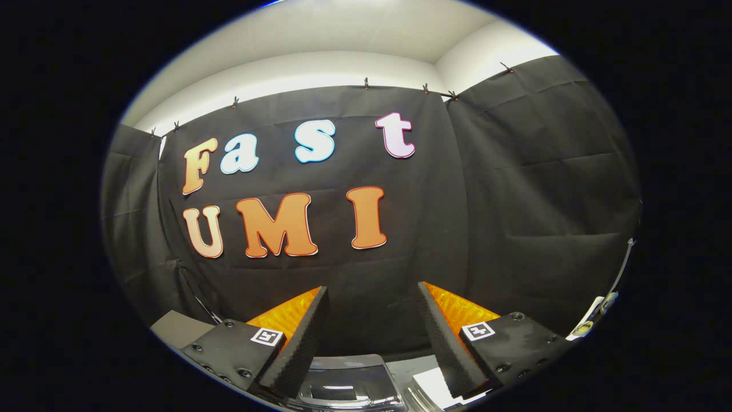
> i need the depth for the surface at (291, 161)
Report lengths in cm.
81.6 cm.
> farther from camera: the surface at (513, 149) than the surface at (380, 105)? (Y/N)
N.
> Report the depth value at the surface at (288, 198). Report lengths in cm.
80.8 cm.
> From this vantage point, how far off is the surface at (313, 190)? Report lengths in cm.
83.2 cm.
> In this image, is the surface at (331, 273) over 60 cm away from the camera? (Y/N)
Y.
